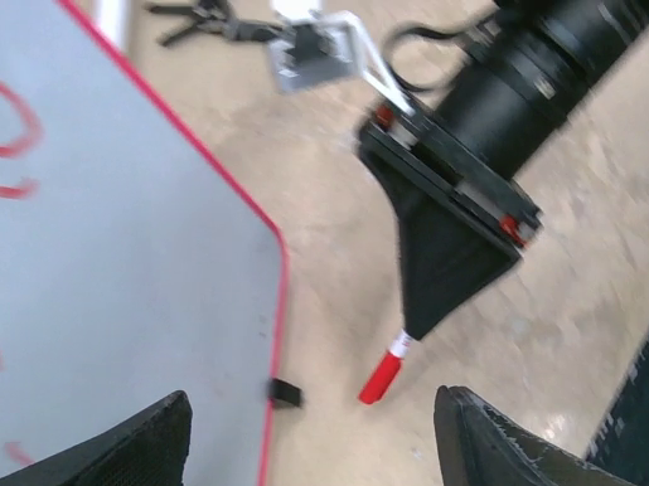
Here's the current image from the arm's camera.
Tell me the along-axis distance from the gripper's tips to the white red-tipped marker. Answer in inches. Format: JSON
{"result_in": 4.4}

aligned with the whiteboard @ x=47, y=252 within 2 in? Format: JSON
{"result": false}

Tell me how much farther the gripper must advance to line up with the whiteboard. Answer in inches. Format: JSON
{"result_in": 2.4}

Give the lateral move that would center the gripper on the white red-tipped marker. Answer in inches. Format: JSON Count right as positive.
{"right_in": 1.1}

